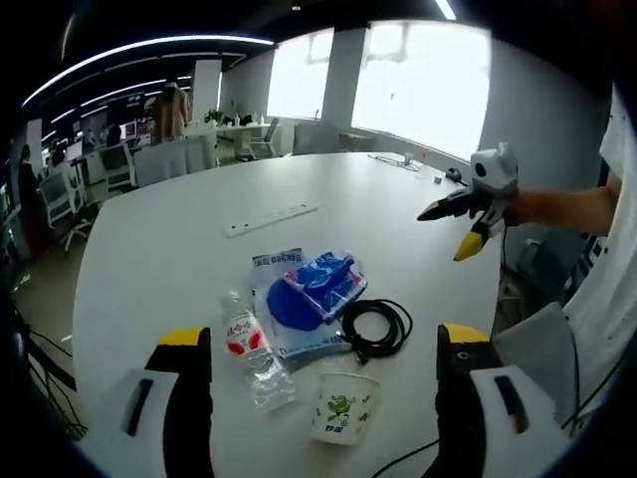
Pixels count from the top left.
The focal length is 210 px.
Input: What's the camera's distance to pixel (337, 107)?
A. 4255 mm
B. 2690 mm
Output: B.
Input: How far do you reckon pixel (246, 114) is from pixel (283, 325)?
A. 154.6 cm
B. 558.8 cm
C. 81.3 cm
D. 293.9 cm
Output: B.
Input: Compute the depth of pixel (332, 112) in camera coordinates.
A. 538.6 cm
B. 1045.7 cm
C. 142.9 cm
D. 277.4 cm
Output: D.
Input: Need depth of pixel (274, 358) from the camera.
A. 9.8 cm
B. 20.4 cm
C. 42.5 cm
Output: B.
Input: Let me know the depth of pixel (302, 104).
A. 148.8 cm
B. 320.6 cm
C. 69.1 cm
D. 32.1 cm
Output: B.
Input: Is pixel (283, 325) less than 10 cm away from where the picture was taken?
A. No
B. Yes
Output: A.
